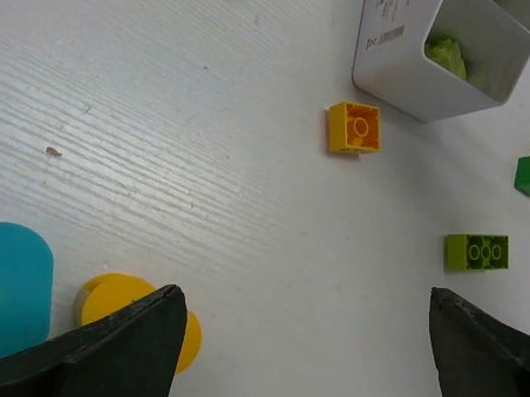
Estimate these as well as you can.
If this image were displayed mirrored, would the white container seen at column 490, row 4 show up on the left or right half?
left
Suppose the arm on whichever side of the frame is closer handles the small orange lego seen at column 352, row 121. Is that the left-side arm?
no
